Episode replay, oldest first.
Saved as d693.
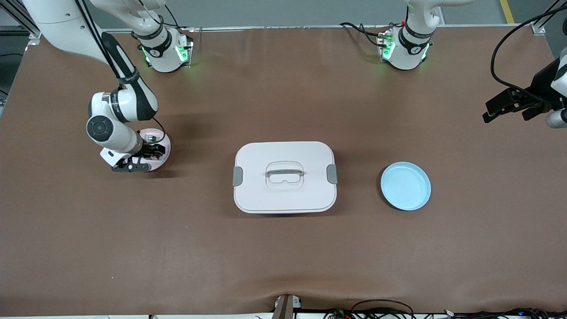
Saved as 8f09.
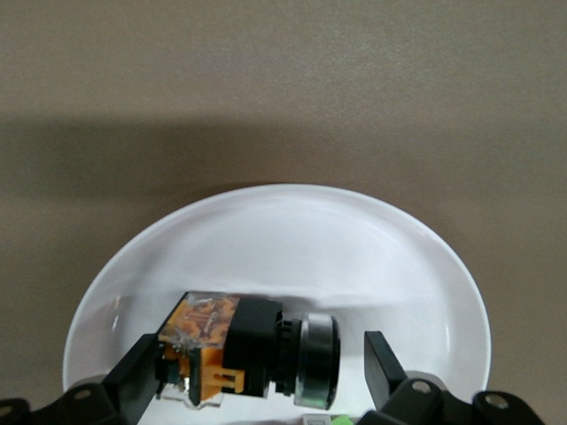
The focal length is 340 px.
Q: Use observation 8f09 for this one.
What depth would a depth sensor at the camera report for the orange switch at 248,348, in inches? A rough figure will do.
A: 5 inches.
